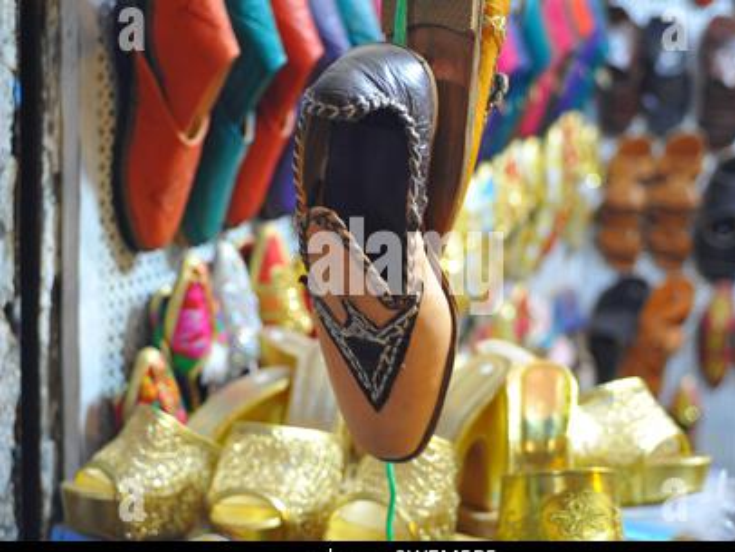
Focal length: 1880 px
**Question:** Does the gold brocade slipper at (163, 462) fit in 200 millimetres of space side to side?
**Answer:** yes

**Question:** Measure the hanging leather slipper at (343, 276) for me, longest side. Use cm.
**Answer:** 25.1 centimetres

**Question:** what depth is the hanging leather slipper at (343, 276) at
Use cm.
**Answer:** 113.7 centimetres

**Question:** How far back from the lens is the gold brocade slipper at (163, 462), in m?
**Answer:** 1.474 metres

